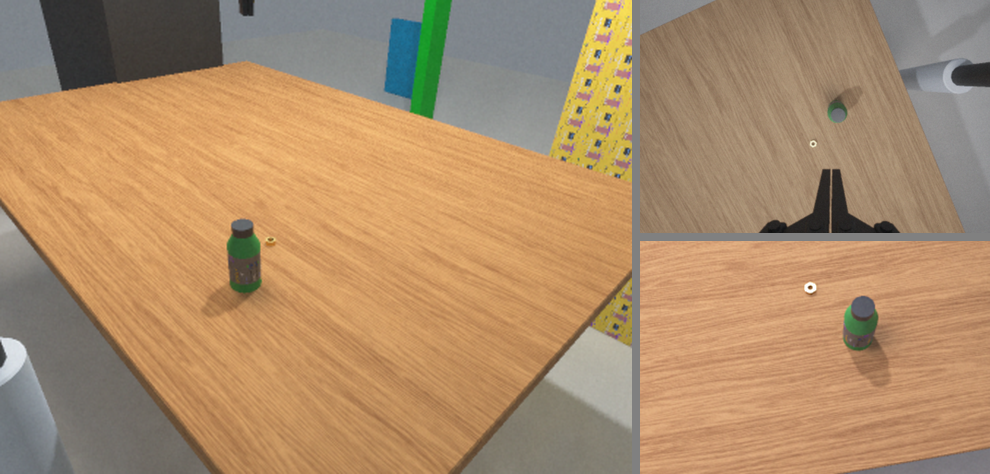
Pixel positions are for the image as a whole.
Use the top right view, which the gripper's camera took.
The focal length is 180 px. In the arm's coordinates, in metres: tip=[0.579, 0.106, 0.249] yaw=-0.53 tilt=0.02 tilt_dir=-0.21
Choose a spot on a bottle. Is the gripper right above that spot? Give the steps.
Bottle: pixel (837, 111)
Spot straight below the gripper: (829, 113)
Gap right in the image ≈ 0.015 m
Gap up in the image ≈ 0.008 m
Image right, in the arm's axes = (cos(yaw), sin(yaw)) = (cos(-0.53), sin(-0.53)) = (0.863, -0.506)
Image up, in the arm's axes = (-sin(yaw), cos(yaw)) = (0.506, 0.863)
Move = gap right × image right + gap up × image up = 0.015 × (0.863, -0.506) + 0.008 × (0.506, 0.863) = (0.017, -0.001) m
New position = tip + move = (0.579, 0.106) + (0.017, -0.001) = (0.596, 0.105) m
Length of the move = √(0.017² + (-0.001)²) = 0.017 m
Lined up (within 0.02 m)? 0.017 < 0.02, so yes
